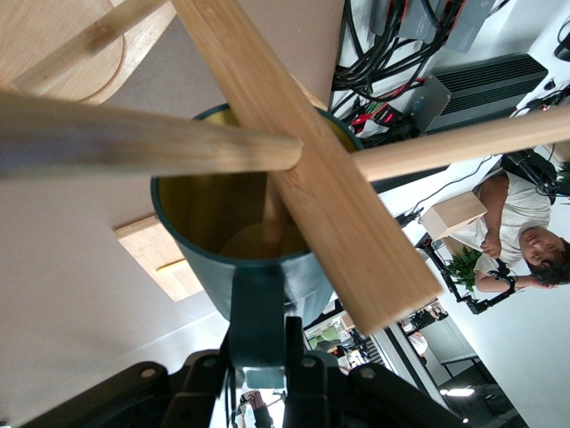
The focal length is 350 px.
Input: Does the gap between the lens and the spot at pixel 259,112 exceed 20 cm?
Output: No
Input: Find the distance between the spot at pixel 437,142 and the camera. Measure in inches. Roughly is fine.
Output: 4
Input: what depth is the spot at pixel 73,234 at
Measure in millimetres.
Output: 451
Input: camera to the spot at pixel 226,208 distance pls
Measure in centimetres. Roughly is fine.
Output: 18
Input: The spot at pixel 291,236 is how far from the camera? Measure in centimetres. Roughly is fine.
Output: 13
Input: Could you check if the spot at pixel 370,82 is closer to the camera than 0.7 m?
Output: Yes
